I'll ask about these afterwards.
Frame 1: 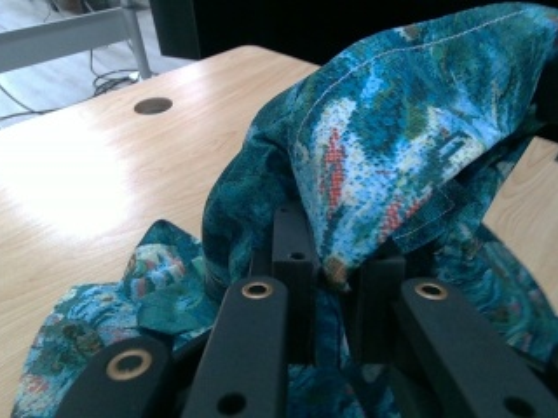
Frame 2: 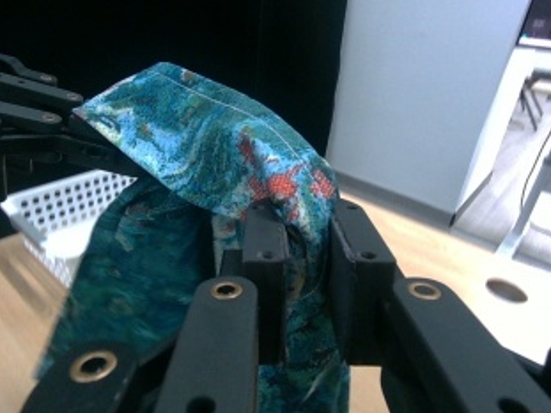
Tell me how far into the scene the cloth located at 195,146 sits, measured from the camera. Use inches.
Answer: 4.6 inches
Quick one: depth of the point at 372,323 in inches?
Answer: 3.0 inches
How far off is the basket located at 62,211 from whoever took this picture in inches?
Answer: 20.6 inches
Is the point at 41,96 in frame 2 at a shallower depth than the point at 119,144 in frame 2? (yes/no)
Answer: no
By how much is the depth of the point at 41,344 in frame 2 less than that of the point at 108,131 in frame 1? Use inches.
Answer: 3.2 inches
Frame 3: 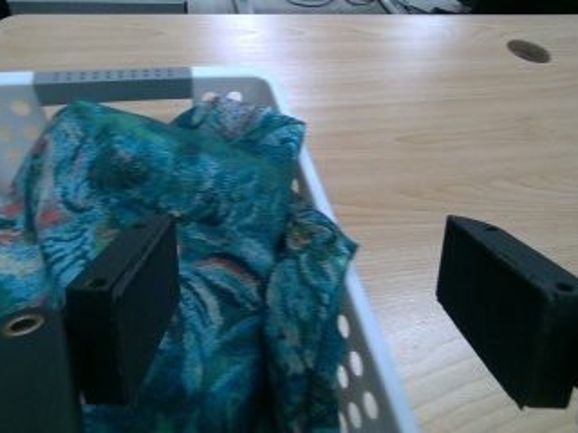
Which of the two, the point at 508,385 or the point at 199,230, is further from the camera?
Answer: the point at 199,230
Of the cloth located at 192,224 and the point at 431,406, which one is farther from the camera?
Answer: the point at 431,406
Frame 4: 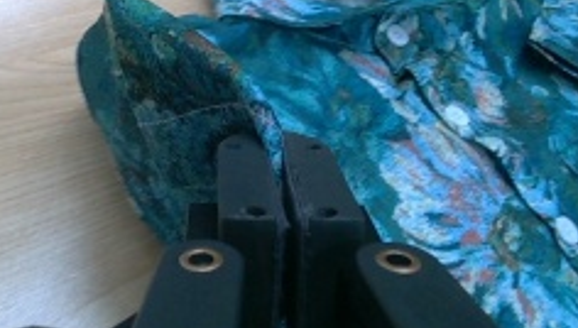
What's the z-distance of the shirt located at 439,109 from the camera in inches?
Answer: 10.7 inches
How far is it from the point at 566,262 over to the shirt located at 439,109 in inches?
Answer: 3.4 inches
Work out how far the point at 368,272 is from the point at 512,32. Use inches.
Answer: 10.7 inches
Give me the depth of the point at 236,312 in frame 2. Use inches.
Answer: 2.5 inches
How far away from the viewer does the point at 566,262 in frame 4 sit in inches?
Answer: 9.5 inches
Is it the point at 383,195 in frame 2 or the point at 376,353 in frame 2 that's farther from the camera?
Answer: the point at 383,195 in frame 2
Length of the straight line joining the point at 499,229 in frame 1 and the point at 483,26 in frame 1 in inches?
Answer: 10.4 inches
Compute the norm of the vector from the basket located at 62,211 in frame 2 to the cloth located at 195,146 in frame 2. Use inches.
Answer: 19.2 inches
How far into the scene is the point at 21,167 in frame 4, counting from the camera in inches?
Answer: 7.2 inches
